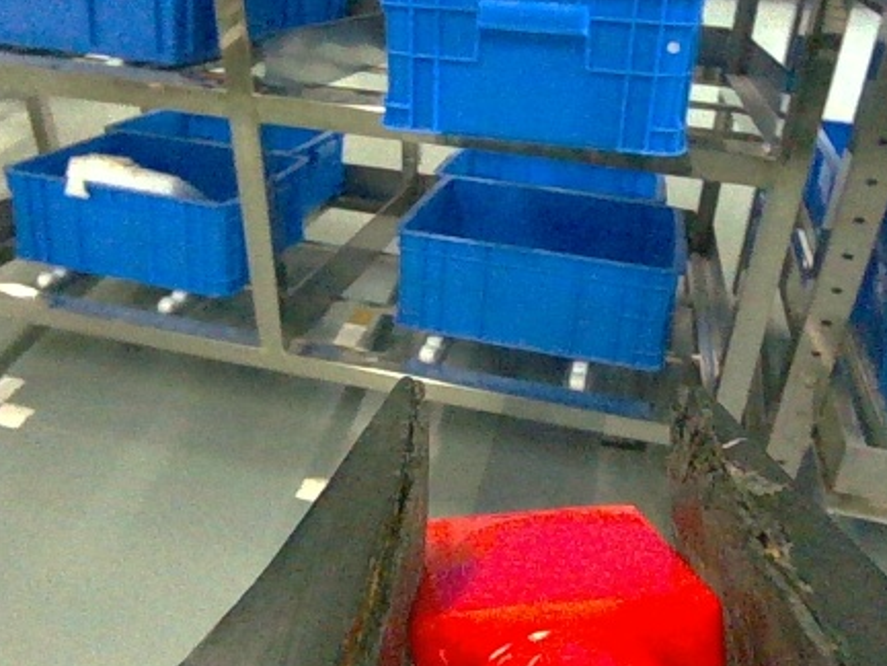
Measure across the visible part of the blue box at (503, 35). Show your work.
Actual size ≈ 30.4 cm
Endpoints: (386, 24), (694, 55)
Size in the image = √((694 − 386)² + (55 − 24)²) = 310 px
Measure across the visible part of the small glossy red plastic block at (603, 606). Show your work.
Actual size ≈ 2.8 cm
Endpoints: (415, 606), (719, 606)
Size in the image = 719 − 415 = 304 px
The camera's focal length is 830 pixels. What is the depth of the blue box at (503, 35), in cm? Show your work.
Depth = focal length × actual size ÷ size in the image = 830 × 30.4 ÷ 310 = 81.4 cm
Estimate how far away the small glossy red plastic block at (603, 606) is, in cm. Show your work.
Depth = focal length × actual size ÷ size in the image = 830 × 2.8 ÷ 304 = 7.6 cm
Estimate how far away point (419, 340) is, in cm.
143.4
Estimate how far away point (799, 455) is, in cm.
111.3
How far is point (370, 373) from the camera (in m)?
1.210
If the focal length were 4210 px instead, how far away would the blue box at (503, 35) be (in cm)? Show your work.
Depth = focal length × actual size ÷ size in the image = 4210 × 30.4 ÷ 310 = 412.9 cm
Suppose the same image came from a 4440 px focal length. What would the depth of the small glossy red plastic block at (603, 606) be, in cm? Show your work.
Depth = focal length × actual size ÷ size in the image = 4440 × 2.8 ÷ 304 = 40.9 cm
